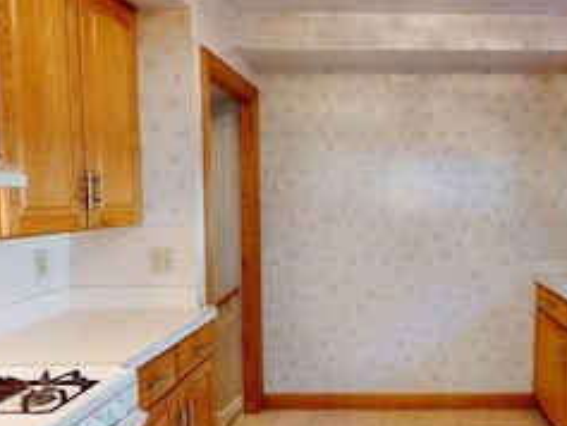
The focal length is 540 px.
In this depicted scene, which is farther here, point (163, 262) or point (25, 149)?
point (163, 262)

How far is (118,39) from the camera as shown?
93.5 inches

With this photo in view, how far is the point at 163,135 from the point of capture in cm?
250

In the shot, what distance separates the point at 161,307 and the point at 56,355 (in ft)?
2.29

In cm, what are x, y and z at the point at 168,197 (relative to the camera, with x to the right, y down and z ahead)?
(-46, -6, 250)

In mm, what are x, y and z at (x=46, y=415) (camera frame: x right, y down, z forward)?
(-511, 463, 1344)

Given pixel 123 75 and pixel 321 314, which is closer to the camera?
pixel 123 75

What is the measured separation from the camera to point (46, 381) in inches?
62.2

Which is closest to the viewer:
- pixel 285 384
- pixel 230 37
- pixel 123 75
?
pixel 123 75

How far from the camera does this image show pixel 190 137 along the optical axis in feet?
8.12

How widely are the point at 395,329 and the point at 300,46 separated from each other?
1.81m

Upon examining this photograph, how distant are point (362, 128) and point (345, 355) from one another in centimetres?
147

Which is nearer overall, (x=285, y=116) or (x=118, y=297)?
(x=118, y=297)

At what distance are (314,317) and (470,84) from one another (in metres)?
1.79

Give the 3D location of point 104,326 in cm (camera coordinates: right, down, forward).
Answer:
(-63, 43, 219)

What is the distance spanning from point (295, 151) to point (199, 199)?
3.63ft

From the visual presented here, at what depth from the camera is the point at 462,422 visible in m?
3.13

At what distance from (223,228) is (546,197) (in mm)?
2059

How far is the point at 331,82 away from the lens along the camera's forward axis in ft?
11.3

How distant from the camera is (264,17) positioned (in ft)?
10.1

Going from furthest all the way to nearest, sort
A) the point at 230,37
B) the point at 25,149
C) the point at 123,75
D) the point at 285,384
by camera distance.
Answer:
the point at 285,384 > the point at 230,37 > the point at 123,75 > the point at 25,149

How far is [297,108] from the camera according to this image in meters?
3.48

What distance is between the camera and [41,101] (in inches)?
76.2
